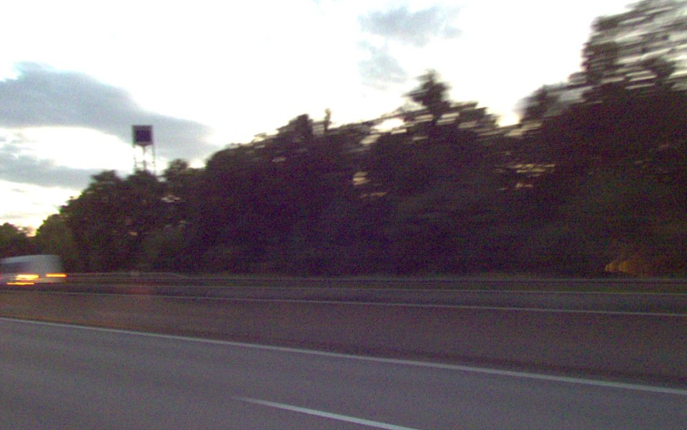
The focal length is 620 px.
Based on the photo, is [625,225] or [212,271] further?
[212,271]

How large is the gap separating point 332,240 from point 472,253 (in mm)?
12716

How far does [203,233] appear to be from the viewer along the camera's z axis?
60254mm

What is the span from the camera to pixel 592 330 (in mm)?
8766

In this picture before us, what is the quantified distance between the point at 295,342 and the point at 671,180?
31004 mm

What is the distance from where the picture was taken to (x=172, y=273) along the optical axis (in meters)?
57.6

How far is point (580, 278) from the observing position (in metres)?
33.7

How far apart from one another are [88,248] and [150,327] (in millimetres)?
60678

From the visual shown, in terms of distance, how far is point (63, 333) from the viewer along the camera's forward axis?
1539 cm

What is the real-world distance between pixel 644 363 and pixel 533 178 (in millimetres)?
35628

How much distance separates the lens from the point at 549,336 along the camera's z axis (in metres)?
9.10

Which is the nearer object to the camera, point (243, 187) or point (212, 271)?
point (243, 187)

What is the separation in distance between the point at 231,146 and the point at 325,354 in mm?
47776

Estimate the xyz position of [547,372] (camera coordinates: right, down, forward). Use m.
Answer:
(2.88, 2.17, 8.78)

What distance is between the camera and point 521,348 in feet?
30.5

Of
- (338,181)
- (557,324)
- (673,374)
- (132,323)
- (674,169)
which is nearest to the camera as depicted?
(673,374)

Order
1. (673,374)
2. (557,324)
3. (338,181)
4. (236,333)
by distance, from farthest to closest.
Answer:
(338,181), (236,333), (557,324), (673,374)

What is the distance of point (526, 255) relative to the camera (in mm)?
36900

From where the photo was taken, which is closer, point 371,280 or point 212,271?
point 371,280

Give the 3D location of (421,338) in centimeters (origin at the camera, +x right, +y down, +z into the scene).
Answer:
(131, 202, 1040)

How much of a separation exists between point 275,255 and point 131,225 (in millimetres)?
24662

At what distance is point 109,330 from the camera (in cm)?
1589

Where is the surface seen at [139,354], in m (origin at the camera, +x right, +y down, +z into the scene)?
(-3.74, 2.48, 11.05)
